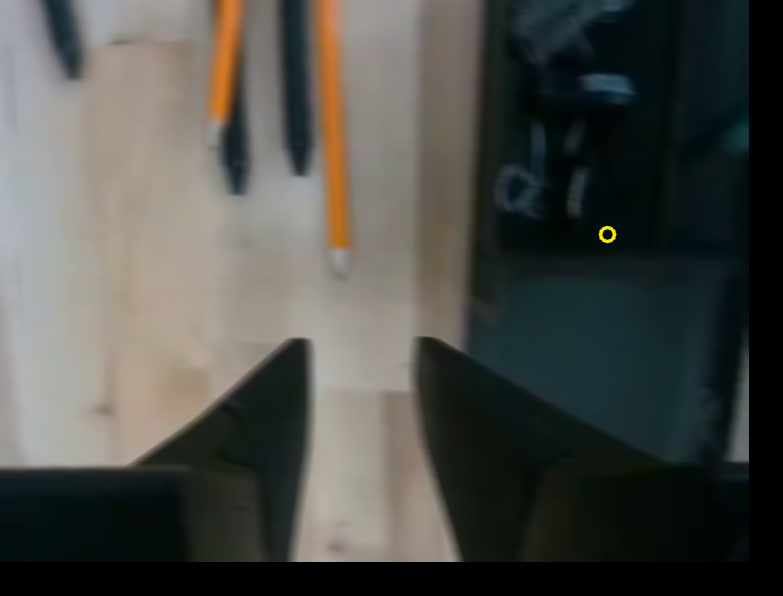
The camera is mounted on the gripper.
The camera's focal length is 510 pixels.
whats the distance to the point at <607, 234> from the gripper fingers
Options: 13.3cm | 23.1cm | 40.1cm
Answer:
13.3cm
